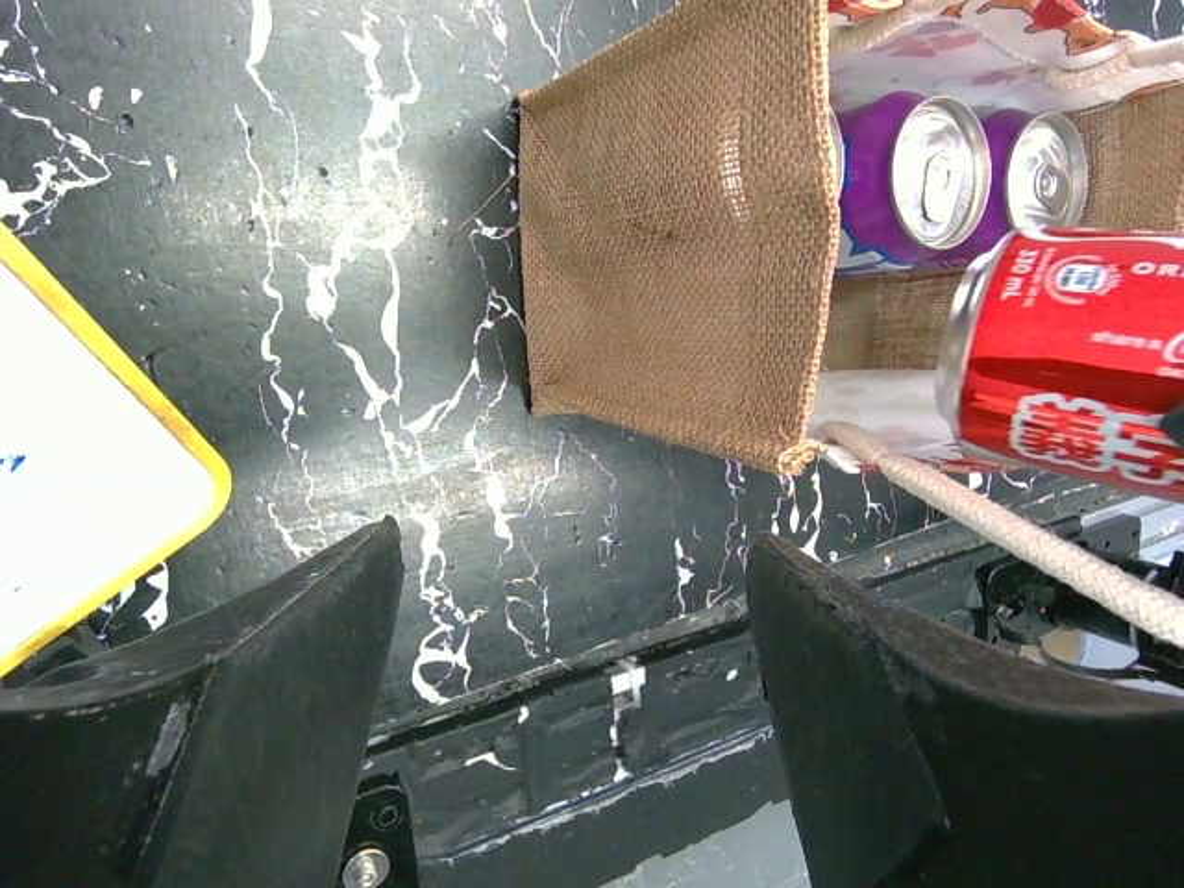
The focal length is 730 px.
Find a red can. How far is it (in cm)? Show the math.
Position in the image: (1062, 346)
Edges: (1060, 230), (1060, 470)
Span in the image = 470 - 230 = 240 px
True span: about 6.1 cm
Depth = focal length * true span / span in the image = 730 * 6.1 / 240 = 18.6 cm
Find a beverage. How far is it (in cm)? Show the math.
Position in the image: (918, 171)
Edges: (913, 268), (915, 94)
Span in the image = sqrt((915 - 913)^2 + (268 - 94)^2) = 174 px
True span: about 6.1 cm
Depth = focal length * true span / span in the image = 730 * 6.1 / 174 = 25.6 cm
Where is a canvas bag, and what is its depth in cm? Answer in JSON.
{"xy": [689, 322], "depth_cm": 22.9}
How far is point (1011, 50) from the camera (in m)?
0.251
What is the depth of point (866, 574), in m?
0.453
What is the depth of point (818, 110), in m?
0.179
